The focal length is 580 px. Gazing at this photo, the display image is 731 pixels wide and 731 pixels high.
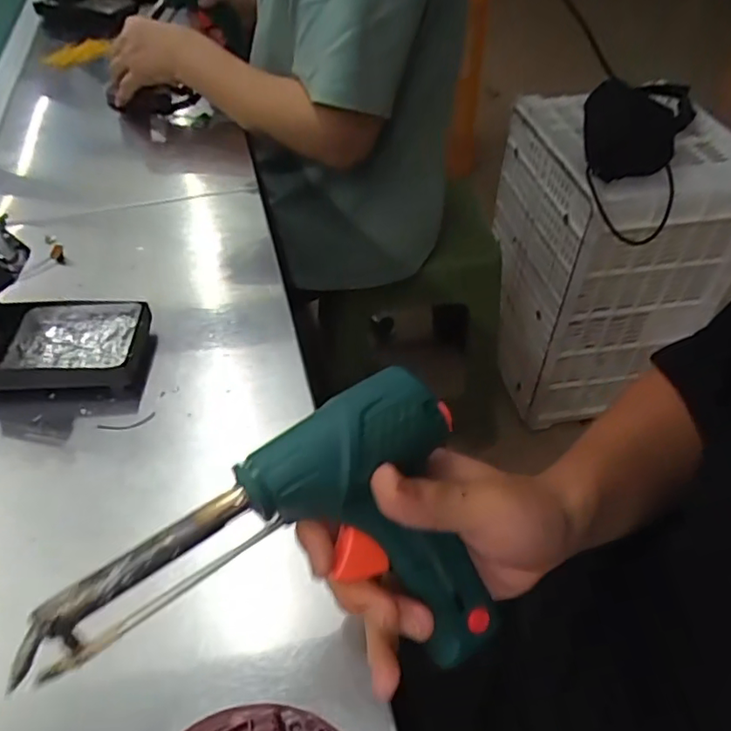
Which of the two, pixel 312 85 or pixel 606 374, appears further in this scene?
pixel 606 374

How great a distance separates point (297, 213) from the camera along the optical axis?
84.7 cm

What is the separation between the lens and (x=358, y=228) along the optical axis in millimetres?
873

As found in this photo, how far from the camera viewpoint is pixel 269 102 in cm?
71.7

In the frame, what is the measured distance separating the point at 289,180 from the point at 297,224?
0.203 ft

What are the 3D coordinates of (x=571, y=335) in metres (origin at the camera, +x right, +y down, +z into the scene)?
(0.388, -0.055, 1.097)

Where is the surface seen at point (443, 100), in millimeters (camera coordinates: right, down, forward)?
(108, -365, 824)

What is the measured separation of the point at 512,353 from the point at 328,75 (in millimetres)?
777

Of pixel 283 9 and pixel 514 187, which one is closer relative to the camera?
pixel 283 9

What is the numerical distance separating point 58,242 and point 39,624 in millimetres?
469

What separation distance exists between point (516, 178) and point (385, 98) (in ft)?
1.958

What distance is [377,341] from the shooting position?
58.59 inches

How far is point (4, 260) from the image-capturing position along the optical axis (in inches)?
14.62

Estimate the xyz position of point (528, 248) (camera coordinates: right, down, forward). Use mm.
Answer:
(309, -221, 1118)

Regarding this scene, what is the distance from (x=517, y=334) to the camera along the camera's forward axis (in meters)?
1.241

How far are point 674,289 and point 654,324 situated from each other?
0.086 meters

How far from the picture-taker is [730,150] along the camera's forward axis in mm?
991

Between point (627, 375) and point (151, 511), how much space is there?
43.80 inches

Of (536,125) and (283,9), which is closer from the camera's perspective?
(283,9)

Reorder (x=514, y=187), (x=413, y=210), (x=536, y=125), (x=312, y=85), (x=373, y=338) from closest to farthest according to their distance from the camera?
(x=312, y=85)
(x=413, y=210)
(x=536, y=125)
(x=514, y=187)
(x=373, y=338)

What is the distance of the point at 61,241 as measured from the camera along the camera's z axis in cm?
56.3

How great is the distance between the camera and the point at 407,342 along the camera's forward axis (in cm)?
153.9

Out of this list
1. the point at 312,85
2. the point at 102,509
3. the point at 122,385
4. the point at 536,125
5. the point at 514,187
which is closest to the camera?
the point at 102,509
